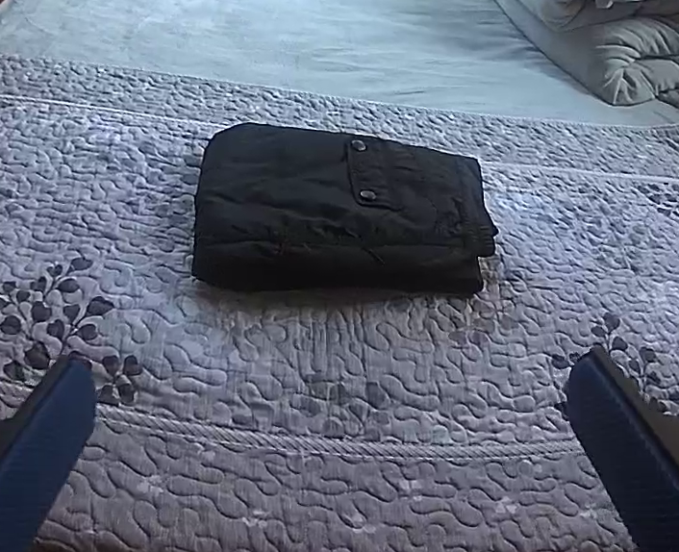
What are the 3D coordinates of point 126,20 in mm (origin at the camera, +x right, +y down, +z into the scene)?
(-408, -474, 991)

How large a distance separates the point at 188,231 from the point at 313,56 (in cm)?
54.2

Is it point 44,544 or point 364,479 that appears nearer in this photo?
point 44,544

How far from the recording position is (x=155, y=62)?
0.90 m

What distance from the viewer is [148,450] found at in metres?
0.45

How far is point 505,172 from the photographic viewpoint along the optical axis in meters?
0.83

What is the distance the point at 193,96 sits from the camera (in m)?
0.84

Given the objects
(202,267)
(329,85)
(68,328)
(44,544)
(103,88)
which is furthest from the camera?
(329,85)

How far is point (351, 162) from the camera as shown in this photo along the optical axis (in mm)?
618

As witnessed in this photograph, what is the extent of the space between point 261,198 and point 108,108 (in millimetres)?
359

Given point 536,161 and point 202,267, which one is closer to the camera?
point 202,267

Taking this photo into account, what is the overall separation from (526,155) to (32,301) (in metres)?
0.72

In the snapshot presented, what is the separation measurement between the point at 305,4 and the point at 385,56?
0.27m

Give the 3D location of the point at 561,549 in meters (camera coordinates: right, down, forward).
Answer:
(0.187, 0.241, 0.444)

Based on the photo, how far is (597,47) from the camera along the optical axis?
1.06 metres

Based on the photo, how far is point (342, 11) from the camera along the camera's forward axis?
1196 mm

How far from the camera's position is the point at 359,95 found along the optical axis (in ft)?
3.10

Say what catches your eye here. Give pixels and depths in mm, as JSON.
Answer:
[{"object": "grey quilted bedspread", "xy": [44, 225], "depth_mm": 583}]
